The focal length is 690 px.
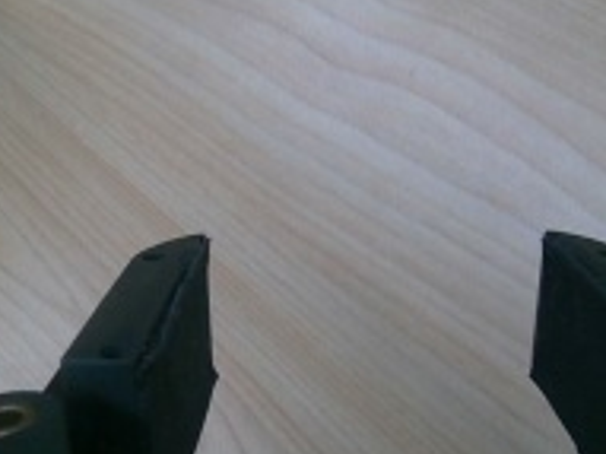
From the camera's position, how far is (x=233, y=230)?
0.208 m

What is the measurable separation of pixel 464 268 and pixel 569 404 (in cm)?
10.7

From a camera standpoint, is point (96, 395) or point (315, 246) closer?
point (96, 395)

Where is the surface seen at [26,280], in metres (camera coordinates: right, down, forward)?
(-0.084, 0.017, 0.212)

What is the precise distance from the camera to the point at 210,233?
0.686 ft

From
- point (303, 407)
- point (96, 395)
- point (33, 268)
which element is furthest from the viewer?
point (33, 268)

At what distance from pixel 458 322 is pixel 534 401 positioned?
2.9 centimetres

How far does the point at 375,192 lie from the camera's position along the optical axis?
0.677 ft

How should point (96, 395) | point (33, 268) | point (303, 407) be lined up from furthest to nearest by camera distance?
point (33, 268), point (303, 407), point (96, 395)

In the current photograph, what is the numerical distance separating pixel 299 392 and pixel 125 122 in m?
0.104

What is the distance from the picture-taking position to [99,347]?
0.239ft

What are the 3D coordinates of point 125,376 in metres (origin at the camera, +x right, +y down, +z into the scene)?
(-0.018, 0.015, 0.070)

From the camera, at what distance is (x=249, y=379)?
193 millimetres

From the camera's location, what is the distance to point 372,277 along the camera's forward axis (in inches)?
7.79

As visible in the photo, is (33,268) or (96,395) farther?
(33,268)

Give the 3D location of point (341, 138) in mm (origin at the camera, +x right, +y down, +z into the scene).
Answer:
(12, -27, 214)

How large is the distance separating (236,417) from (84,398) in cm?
12.4

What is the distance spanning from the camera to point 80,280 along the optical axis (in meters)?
0.209

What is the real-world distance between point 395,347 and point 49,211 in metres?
0.116

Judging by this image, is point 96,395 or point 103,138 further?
point 103,138

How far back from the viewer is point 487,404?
18.2 cm

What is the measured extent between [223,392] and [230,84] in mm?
98

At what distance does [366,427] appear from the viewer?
0.605 feet
